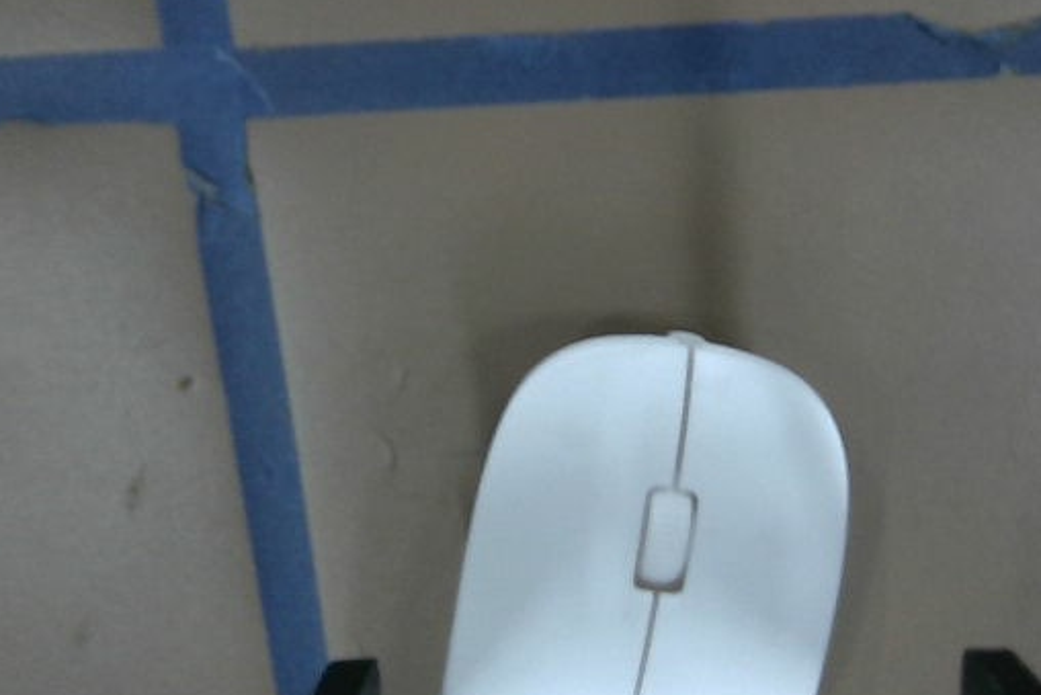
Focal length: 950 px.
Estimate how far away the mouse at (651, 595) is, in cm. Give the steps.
Actual size ≈ 5.9 cm
Edges: (462, 562), (833, 627)
Apparent size = √((833 − 462)² + (627 − 562)²) = 377 px
Depth = focal length × actual size ÷ apparent size = 950 × 5.9 ÷ 377 = 14.9 cm
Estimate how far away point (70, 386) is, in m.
0.149
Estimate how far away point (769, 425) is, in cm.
14.3
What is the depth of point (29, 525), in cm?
15.6
